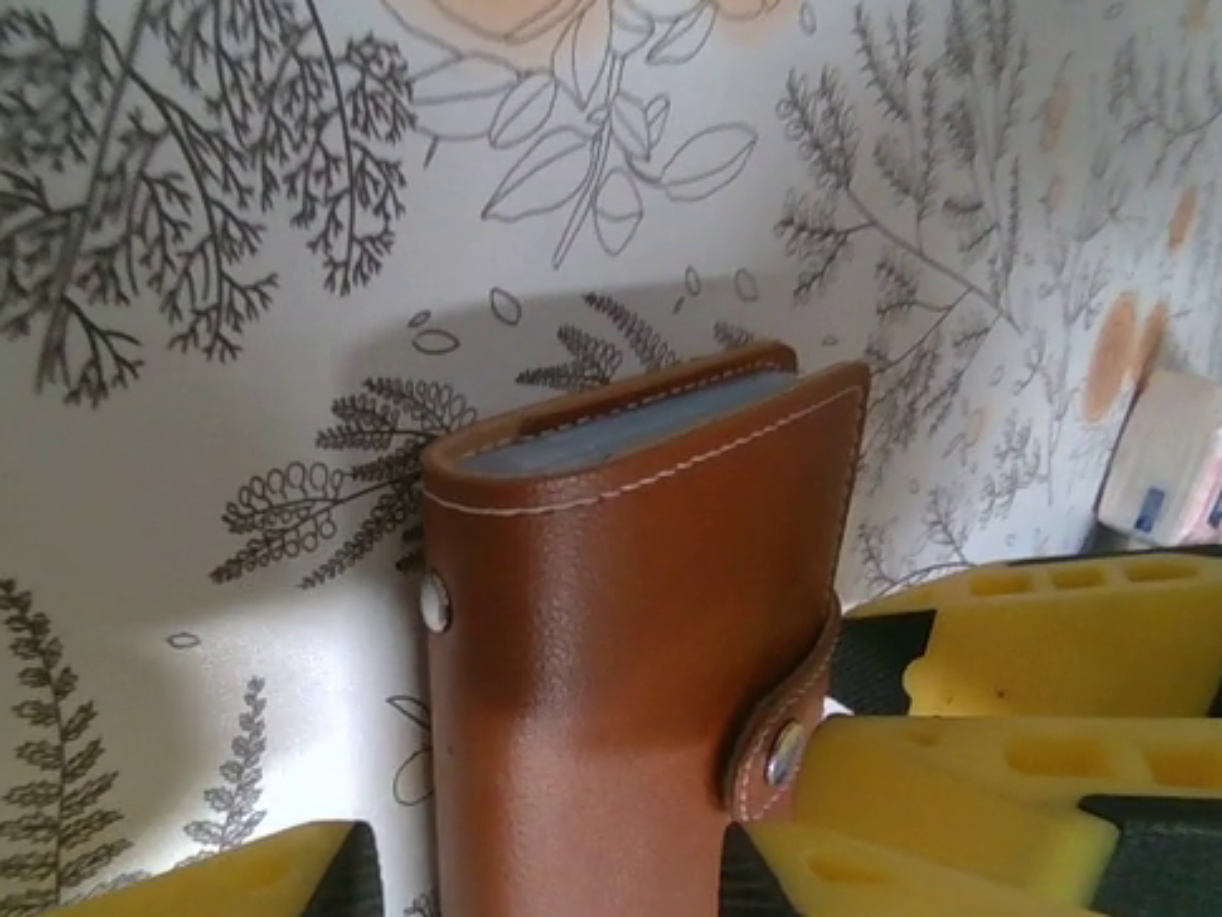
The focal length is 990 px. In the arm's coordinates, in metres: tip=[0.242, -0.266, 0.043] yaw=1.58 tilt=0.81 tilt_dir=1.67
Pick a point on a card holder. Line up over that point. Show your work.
Card holder: pixel (633, 610)
Going straight down, the gripper lands at: (361, 739)
Offset right in the image ≈ 0.023 m
Offset up in the image ≈ 0.015 m
Image right, in the arm's axes = (cos(yaw), sin(yaw)) = (cos(1.58), sin(1.58)) = (-0.009, 1.000)
Image up, in the arm's axes = (-sin(yaw), cos(yaw)) = (-1.000, -0.009)
Move = offset right · image right + offset up · image up = 0.023 · (-0.009, 1.000) + 0.015 · (-1.000, -0.009) = (-0.015, 0.023) m
Target = tip + move = (0.242, -0.266) + (-0.015, 0.023) = (0.227, -0.243) m
Distance to move = √((-0.015)² + 0.023²) = 0.027 m
Already lined up (within 0.02 m)? 0.027 ≥ 0.02, so no
